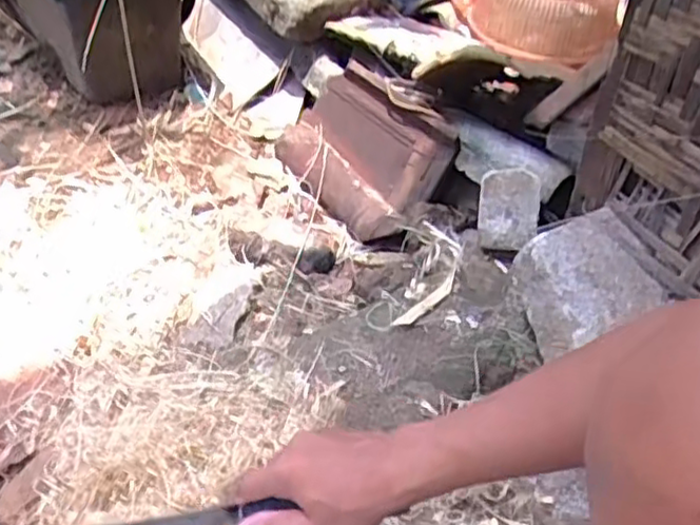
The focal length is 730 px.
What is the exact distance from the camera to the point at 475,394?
0.775m

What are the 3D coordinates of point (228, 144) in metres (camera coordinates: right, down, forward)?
(-0.203, -0.196, 1.217)

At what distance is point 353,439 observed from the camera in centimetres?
54.1

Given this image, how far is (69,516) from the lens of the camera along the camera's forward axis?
674mm

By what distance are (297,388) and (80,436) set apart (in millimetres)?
215

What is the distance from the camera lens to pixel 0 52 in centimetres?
130.9

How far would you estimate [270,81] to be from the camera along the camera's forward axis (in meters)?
1.251

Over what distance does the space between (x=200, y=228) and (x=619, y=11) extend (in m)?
0.759

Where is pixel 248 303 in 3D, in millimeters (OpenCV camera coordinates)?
(-129, 51, 925)

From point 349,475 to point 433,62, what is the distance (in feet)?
2.139

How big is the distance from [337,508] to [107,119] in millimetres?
836

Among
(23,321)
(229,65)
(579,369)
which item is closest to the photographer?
(579,369)

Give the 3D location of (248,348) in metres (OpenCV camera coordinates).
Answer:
(-0.121, 0.102, 0.868)

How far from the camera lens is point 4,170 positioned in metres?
1.101

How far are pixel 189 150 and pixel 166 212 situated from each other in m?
0.161

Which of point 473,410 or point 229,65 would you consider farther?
point 229,65

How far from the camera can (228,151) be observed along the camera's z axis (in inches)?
47.55

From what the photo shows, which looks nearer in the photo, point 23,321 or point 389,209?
point 23,321

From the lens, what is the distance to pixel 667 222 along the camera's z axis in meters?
0.796

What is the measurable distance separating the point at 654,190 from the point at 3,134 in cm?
96.8

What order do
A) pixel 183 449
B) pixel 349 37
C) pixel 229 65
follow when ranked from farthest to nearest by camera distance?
1. pixel 229 65
2. pixel 349 37
3. pixel 183 449

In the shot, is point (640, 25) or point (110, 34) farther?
point (110, 34)

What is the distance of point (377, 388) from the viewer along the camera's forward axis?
81.3cm
